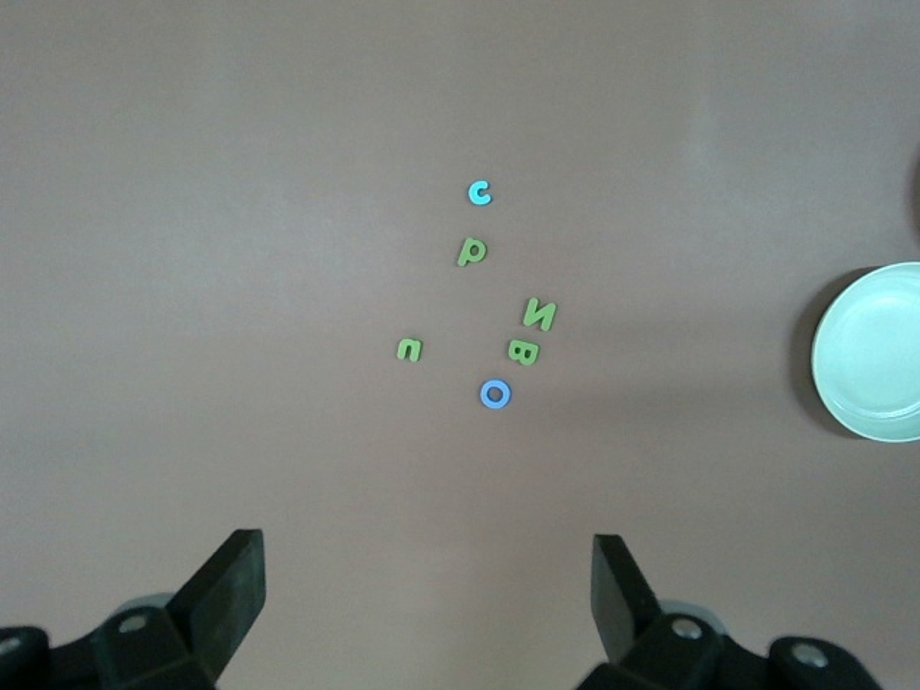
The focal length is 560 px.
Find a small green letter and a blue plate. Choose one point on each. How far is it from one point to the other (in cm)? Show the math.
Small green letter: at (475, 247), depth ~ 61.4 cm
Blue plate: at (867, 338), depth ~ 62.0 cm
Difference across the image ~ 45.2 cm
Depth difference = 62.0 - 61.4 = 0.6 cm
Straight-line distance = sqrt(difference across the image**2 + depth difference**2) = sqrt(45.2**2 + 0.6**2) = 45.2 cm
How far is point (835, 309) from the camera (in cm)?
61.4
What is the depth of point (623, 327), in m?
0.626
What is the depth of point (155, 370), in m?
0.632
